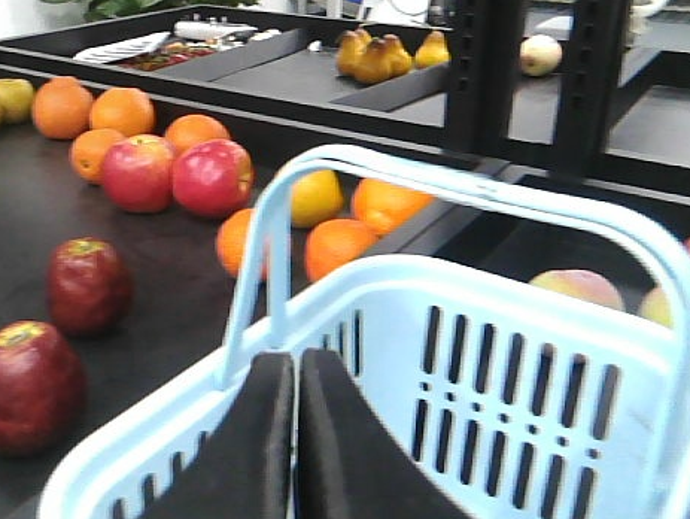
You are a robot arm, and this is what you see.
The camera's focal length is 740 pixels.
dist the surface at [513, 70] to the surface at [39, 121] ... 70 cm.
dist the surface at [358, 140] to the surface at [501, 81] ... 19 cm.
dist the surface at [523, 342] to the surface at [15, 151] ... 89 cm.
